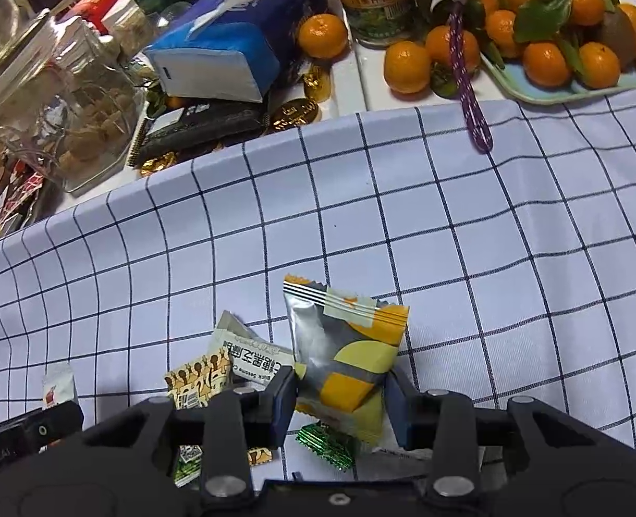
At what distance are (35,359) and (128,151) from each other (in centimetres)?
23.3

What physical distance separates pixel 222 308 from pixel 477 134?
0.21 metres

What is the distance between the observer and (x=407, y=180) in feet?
0.83

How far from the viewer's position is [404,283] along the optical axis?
0.742 feet

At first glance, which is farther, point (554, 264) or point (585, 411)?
point (554, 264)

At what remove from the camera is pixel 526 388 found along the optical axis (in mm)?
177

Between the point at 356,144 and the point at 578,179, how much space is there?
0.510 ft

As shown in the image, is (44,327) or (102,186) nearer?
(44,327)

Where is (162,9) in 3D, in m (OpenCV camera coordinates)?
(-0.186, -0.294, 0.363)

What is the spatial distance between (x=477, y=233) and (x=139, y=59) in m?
0.40

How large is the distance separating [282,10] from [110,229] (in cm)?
22.9

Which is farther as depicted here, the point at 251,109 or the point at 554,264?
the point at 251,109

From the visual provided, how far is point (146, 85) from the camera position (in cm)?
36.9

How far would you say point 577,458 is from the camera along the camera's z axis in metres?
0.05

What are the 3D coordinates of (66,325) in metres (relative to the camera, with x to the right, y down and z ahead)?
(-0.235, 0.058, 0.305)

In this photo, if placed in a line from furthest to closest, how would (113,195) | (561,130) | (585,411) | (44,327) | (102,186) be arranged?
1. (102,186)
2. (44,327)
3. (113,195)
4. (561,130)
5. (585,411)

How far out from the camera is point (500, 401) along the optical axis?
181 mm

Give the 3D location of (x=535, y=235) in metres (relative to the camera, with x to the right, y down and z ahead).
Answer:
(0.128, -0.015, 0.205)

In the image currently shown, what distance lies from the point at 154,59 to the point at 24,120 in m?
0.15

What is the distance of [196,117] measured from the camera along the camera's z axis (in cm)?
31.3

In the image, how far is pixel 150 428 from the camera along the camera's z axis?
0.07 metres

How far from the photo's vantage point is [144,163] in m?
0.32

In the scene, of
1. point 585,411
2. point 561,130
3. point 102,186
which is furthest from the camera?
point 102,186
